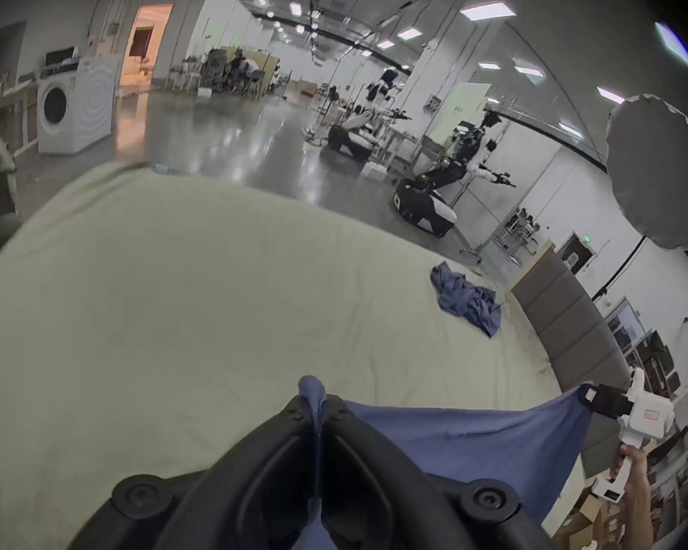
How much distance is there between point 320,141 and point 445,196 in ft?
6.974

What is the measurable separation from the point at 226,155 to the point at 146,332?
2288 mm

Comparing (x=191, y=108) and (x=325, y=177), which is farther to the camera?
(x=191, y=108)

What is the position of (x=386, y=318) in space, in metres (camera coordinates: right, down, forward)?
(0.098, 0.099, 0.557)

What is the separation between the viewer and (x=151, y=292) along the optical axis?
330 millimetres

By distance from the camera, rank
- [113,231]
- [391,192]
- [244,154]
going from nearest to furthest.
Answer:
[113,231], [244,154], [391,192]

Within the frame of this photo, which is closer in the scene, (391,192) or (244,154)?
(244,154)

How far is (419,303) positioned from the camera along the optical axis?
0.672 metres

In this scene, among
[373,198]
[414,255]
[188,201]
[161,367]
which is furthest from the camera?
[373,198]

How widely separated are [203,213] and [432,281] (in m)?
0.715

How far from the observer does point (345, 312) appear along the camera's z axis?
0.512 metres

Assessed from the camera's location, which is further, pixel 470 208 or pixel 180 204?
pixel 470 208

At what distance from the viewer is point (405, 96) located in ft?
15.250

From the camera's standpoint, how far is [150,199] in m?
0.477

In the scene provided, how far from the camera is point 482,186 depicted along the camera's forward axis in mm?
2870

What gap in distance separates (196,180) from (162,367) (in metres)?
0.583

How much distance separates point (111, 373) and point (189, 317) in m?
0.157

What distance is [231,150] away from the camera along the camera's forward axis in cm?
214.9

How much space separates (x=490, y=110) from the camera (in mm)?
1915

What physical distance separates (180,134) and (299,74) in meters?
5.208

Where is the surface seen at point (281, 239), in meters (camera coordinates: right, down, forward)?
(-0.154, -0.091, 0.592)

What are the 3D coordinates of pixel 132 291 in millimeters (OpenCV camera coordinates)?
(-354, 23, 311)

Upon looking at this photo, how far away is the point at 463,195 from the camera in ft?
10.508
